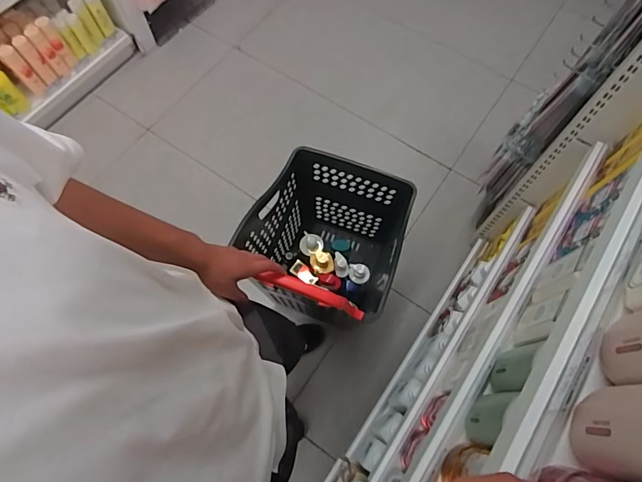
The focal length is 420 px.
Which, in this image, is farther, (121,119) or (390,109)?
(390,109)

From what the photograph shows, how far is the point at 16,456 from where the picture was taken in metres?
0.188

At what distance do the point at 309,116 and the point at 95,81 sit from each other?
0.990 m

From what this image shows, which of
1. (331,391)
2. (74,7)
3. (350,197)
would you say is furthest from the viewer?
(74,7)

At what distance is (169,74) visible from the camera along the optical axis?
82.24 inches

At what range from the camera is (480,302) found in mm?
1119

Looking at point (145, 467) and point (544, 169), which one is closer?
point (145, 467)

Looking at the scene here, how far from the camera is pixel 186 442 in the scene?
31.3cm

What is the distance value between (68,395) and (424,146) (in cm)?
200.6

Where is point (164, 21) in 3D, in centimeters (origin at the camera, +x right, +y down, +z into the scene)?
(-76.9, -107.7, 204.1)

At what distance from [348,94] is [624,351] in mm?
2015

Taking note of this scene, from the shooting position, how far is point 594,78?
3.210 ft

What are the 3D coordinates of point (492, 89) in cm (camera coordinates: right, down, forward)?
(80.7, -71.4, 195.5)

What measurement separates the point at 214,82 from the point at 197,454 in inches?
80.93

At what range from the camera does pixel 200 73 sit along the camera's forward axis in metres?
2.084

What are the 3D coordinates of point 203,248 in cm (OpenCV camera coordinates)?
(-16.9, 1.0, 59.9)

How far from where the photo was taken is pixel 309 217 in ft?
5.014

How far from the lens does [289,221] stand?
1.397 metres

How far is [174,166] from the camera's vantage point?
1774 millimetres

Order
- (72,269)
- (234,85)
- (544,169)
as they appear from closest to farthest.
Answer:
(72,269) < (544,169) < (234,85)

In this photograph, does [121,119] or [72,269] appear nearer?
[72,269]

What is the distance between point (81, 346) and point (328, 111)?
6.154ft

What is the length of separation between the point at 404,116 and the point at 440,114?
18.5cm
